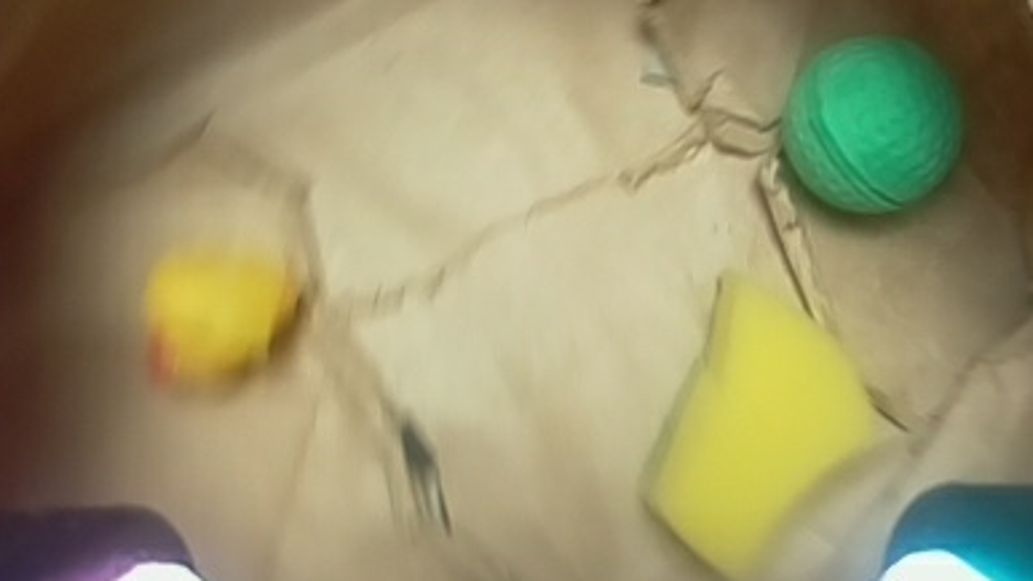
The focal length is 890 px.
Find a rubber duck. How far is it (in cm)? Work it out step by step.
Location: (220, 314)
Opposite edges: (143, 313), (301, 313)
Apparent size = 301 - 143 = 158 px
Physical size ≈ 3.7 cm
Distance = focal length × physical size / apparent size = 890 × 3.7 / 158 = 20.8 cm
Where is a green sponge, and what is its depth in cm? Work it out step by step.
Location: (873, 127)
Opposite edges: (780, 125), (962, 125)
Apparent size = 962 - 780 = 182 px
Physical size ≈ 4.0 cm
Distance = focal length × physical size / apparent size = 890 × 4.0 / 182 = 19.6 cm
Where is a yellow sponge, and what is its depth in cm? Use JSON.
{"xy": [758, 424], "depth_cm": 19.5}
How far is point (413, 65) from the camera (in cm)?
22.9
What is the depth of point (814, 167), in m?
0.204
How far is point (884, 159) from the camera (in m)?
0.196
